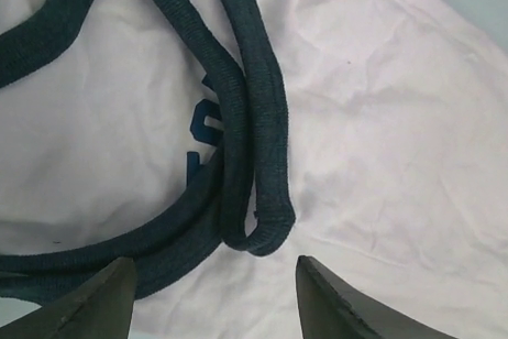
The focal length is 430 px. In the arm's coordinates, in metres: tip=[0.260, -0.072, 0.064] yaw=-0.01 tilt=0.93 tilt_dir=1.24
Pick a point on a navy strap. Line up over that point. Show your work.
Navy strap: pixel (207, 216)
Going straight down, the gripper lands at: (174, 256)
Offset right in the image ≈ 0.017 m
Offset up in the image ≈ 0.017 m
Image right, in the arm's axes = (cos(yaw), sin(yaw)) = (cos(-0.01), sin(-0.01)) = (1.000, -0.010)
Image up, in the arm's axes = (-sin(yaw), cos(yaw)) = (0.010, 1.000)
Move = offset right * image right + offset up * image up = 0.017 * (1.000, -0.010) + 0.017 * (0.010, 1.000) = (0.017, 0.017) m
Target = tip + move = (0.260, -0.072) + (0.017, 0.017) = (0.277, -0.055) m
Distance to move = sqrt(0.017^2 + 0.017^2) = 0.024 m
Already lined up (within 0.02 m)? 0.024 >= 0.02, so no
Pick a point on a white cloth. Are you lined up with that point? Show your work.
White cloth: pixel (429, 146)
Going straight down, the gripper lands at: (174, 256)
Offset right in the image ≈ 0.150 m
Offset up in the image ≈ 0.055 m
Image right, in the arm's axes = (cos(yaw), sin(yaw)) = (cos(-0.01), sin(-0.01)) = (1.000, -0.010)
Image up, in the arm's axes = (-sin(yaw), cos(yaw)) = (0.010, 1.000)
Move = offset right * image right + offset up * image up = 0.150 * (1.000, -0.010) + 0.055 * (0.010, 1.000) = (0.151, 0.053) m
Target = tip + move = (0.260, -0.072) + (0.151, 0.053) = (0.411, -0.019) m
Distance to move = sqrt(0.151^2 + 0.053^2) = 0.160 m
Lined up (within 0.02 m)? 0.160 >= 0.02, so no
